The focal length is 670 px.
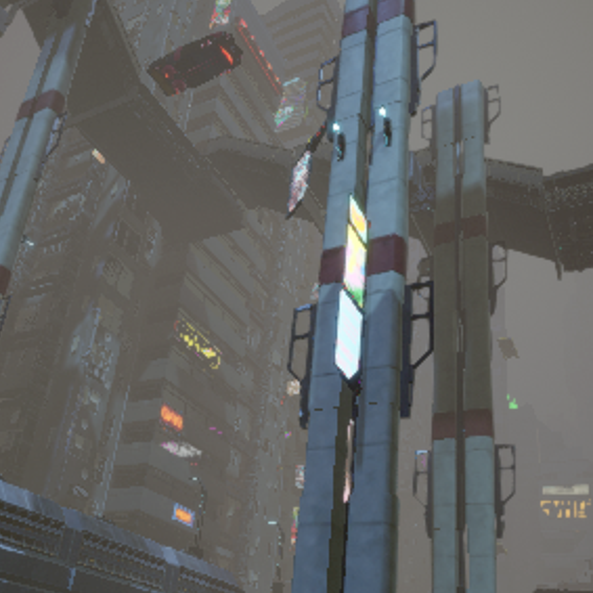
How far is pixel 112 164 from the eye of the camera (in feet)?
144

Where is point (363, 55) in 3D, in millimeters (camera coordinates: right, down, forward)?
(1910, -6835, 21221)

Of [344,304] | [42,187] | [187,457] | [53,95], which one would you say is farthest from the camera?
[42,187]

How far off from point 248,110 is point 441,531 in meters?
47.3

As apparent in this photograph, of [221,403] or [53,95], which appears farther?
[221,403]

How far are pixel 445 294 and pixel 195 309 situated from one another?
962 inches

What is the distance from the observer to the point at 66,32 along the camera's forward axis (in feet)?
106

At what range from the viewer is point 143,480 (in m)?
40.5

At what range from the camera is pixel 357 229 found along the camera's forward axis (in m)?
16.4

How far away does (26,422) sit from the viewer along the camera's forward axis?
36310mm

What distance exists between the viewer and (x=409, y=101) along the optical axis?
786 inches

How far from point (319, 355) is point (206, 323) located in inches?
1354

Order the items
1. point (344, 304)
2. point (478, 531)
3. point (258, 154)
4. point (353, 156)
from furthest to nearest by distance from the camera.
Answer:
point (258, 154) > point (478, 531) > point (353, 156) > point (344, 304)

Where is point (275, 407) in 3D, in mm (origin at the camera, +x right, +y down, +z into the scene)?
(-2043, 10837, 62764)

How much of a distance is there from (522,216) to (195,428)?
83.5 ft

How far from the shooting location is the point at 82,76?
39767 mm

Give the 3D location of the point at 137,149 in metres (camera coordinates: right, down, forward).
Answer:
(-9.81, -8.59, 42.54)

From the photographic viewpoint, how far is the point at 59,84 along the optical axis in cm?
3026

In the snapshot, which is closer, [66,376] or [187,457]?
[66,376]

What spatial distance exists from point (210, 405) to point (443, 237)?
957 inches

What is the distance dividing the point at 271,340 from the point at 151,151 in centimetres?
2275

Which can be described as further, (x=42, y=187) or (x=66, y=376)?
(x=42, y=187)

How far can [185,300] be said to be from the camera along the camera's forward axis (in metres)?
47.8
